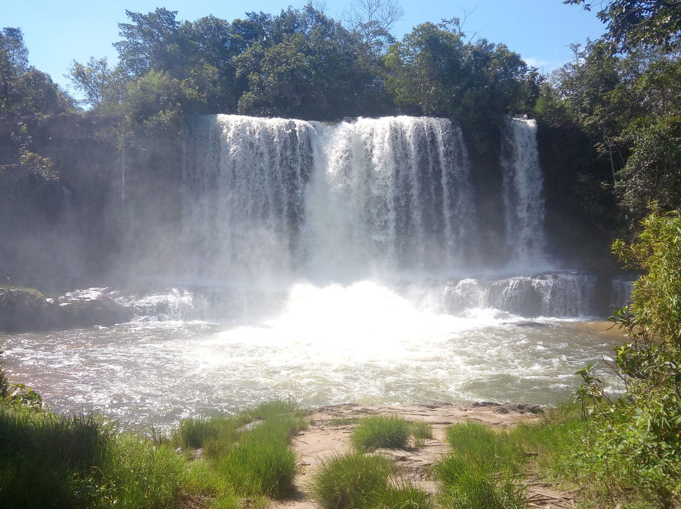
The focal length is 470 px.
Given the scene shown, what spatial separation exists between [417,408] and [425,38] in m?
23.1

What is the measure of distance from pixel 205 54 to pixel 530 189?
78.0 feet

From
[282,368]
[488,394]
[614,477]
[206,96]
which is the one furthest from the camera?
[206,96]

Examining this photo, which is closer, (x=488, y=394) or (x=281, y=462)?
(x=281, y=462)

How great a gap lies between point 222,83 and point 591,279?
2404 centimetres

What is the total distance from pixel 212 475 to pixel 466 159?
65.1ft

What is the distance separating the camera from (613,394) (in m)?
7.67

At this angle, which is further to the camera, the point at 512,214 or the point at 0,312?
the point at 512,214

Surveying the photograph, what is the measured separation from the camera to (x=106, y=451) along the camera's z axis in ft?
12.8

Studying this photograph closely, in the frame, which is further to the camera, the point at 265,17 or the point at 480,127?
the point at 265,17

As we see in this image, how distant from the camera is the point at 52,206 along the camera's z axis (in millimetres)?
19547

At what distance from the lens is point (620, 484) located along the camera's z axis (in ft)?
10.9

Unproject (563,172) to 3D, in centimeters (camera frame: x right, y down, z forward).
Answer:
(990, -366, 2098)

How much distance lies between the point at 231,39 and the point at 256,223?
801 inches

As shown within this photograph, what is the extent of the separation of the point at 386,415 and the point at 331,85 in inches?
991

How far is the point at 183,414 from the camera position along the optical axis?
8.02 metres

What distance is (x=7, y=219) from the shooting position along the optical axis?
727 inches

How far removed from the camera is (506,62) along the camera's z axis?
27.0 metres

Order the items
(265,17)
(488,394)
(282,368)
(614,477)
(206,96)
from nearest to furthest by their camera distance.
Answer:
(614,477)
(488,394)
(282,368)
(206,96)
(265,17)

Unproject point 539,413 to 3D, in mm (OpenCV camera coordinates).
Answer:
(2893, 2315, 6867)

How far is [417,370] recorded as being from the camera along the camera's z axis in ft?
34.1

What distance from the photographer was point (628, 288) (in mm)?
15273

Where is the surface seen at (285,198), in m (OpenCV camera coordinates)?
(-2.43, -2.49, 20.81)
